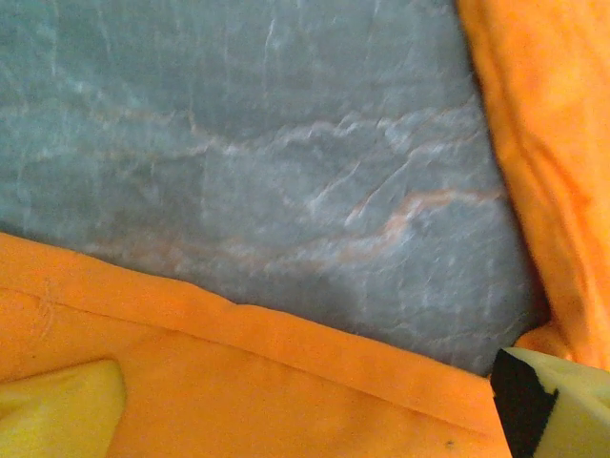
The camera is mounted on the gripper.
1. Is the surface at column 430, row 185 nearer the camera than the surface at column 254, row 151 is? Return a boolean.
False
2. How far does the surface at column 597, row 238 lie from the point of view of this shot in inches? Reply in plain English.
In this image, the depth of the surface at column 597, row 238 is roughly 5.2 inches.
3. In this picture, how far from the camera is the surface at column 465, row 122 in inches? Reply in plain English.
The estimated depth of the surface at column 465, row 122 from the camera is 5.2 inches.
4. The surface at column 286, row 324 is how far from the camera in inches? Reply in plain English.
The depth at the surface at column 286, row 324 is 4.3 inches.
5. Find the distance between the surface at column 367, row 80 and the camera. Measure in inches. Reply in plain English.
The surface at column 367, row 80 lies at roughly 4.6 inches from the camera.
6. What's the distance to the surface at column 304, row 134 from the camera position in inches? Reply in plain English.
Along the camera's viewing axis, the surface at column 304, row 134 is 4.3 inches out.
